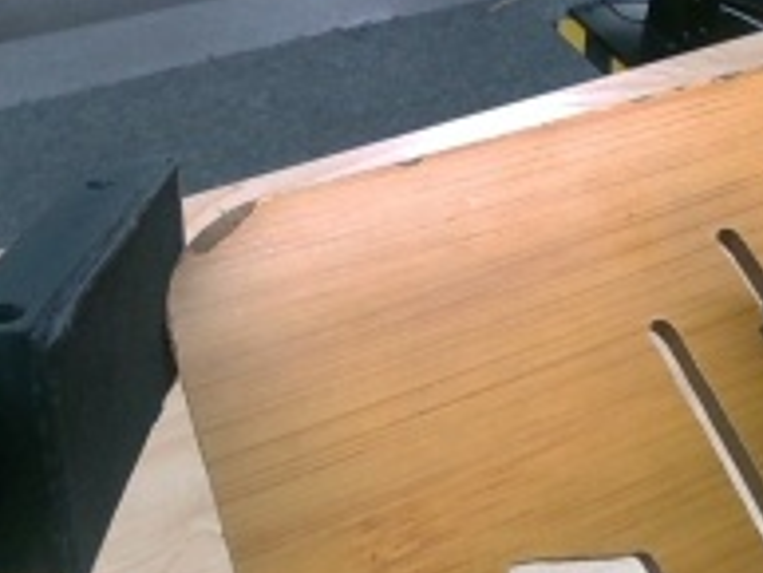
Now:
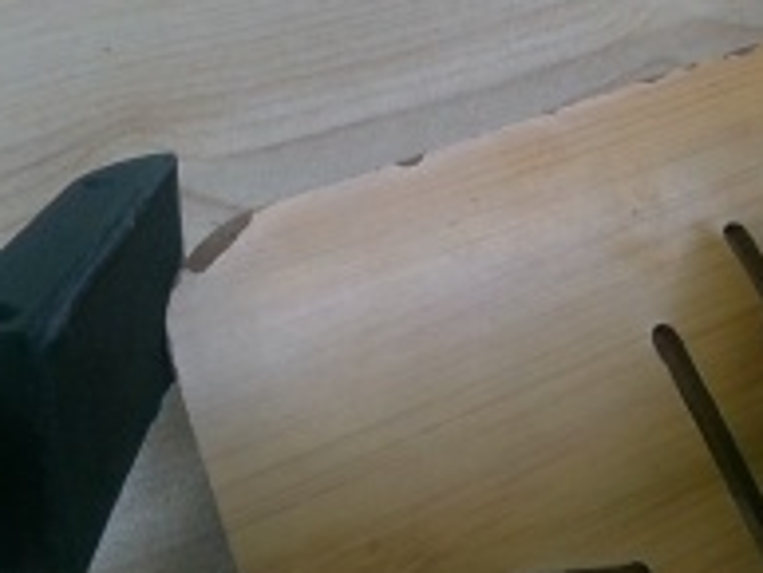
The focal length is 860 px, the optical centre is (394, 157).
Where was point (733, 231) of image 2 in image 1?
moved
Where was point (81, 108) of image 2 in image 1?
[179, 506]
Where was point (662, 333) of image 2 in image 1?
moved
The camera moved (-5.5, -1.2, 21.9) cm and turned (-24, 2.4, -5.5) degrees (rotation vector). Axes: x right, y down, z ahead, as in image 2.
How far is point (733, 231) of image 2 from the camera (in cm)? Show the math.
Match in image 1: it moved, so can't triangulate
Depth ~ 9.7 cm
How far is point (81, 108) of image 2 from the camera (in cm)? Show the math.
Match in image 1: (179, 506)
Lens distortion: small
Without the rotation = (179, 506) rotated by (24, -2.4, 5.5) degrees = (142, 108)
Shift in x = 142 - 81 = 61 px
Pixels from centre = 142 - 394 = -252 px
Depth = (focal length * move right - pixels from centre * move ahead) / shift = (860 * (-5.5) - (-252) * 21.9) / 61 = (-4730 - (-5518.8)) / 61 = 788.8 / 61 = 12.9 cm
